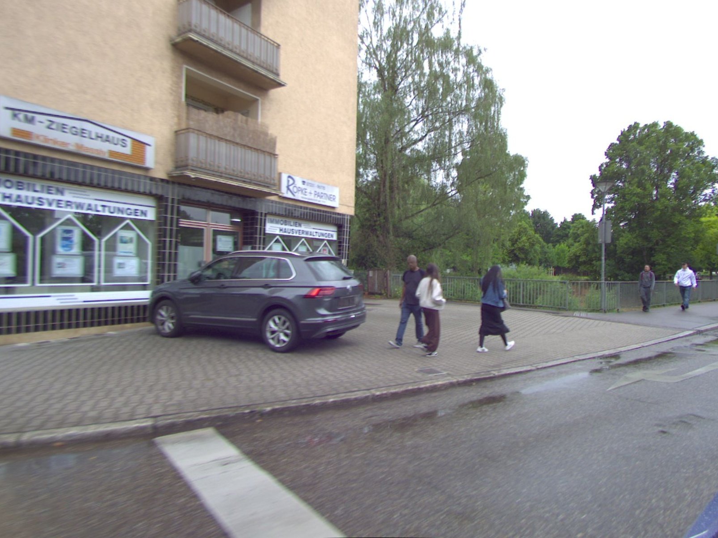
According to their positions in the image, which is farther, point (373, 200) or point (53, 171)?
point (373, 200)

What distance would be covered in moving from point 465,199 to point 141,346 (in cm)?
2164

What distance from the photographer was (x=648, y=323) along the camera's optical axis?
38.5 feet

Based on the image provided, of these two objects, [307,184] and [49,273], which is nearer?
[49,273]

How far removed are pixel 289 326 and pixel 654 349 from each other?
23.2 ft

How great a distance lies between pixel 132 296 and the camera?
32.1 ft

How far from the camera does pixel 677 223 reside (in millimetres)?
52648

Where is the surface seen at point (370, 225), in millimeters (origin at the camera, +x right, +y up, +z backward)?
(716, 2524, -26928)

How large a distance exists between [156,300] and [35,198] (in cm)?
267

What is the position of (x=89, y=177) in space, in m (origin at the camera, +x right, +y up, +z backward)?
(-5.15, 1.69, -8.79)

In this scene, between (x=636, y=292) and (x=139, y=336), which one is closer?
(x=139, y=336)

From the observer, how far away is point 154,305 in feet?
28.9

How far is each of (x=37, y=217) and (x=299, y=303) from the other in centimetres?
1094

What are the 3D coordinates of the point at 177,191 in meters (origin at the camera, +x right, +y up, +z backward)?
(-4.10, 1.69, -10.28)

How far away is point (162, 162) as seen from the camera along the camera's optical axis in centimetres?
994

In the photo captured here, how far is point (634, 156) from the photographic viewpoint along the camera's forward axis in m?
57.6

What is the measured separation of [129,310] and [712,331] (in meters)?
14.0

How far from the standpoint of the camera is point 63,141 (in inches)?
326

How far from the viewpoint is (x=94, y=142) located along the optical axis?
8.70m

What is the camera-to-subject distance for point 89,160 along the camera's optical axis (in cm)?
875

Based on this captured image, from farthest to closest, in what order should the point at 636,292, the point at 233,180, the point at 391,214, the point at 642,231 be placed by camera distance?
the point at 642,231, the point at 391,214, the point at 636,292, the point at 233,180

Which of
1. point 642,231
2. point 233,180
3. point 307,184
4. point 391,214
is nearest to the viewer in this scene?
point 233,180

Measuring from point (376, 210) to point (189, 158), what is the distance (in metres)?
17.3
